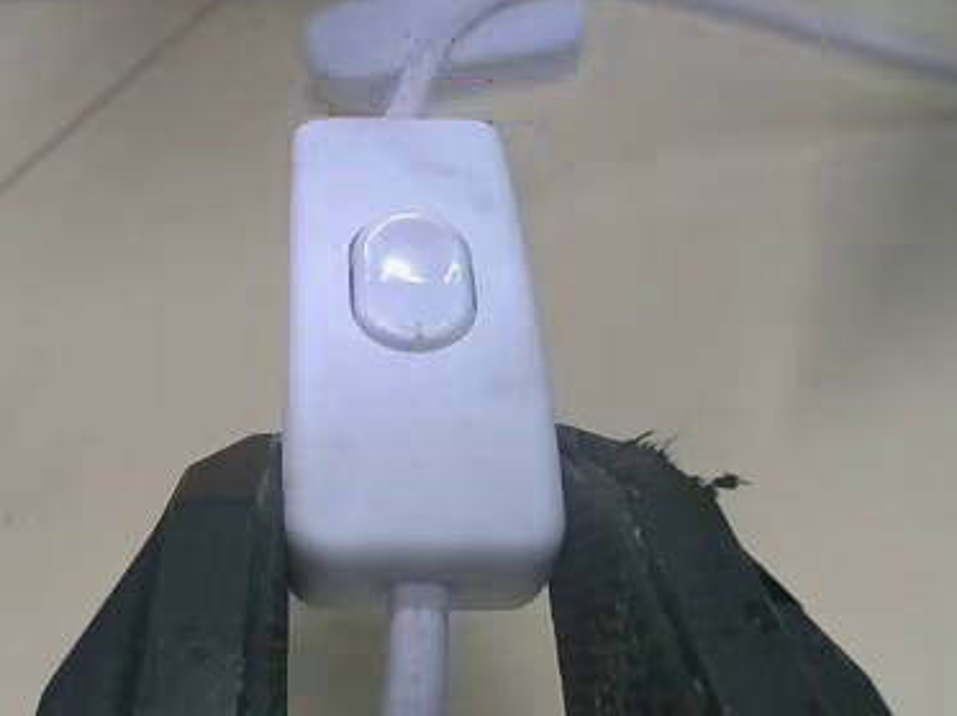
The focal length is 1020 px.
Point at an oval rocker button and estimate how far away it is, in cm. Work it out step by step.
Pixel: (414, 278)
Edges: (350, 283), (475, 283)
Apparent size = 475 − 350 = 125 px
Actual size ≈ 1.2 cm
Distance = focal length × actual size ÷ apparent size = 1020 × 1.2 ÷ 125 = 9.8 cm
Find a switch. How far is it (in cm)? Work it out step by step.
Pixel: (414, 347)
Edges: (291, 364), (542, 364)
Apparent size = 542 − 291 = 251 px
Actual size ≈ 2.2 cm
Distance = focal length × actual size ÷ apparent size = 1020 × 2.2 ÷ 251 = 8.9 cm
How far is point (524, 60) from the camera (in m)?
0.25
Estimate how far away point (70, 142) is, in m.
0.27
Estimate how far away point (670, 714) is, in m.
0.07
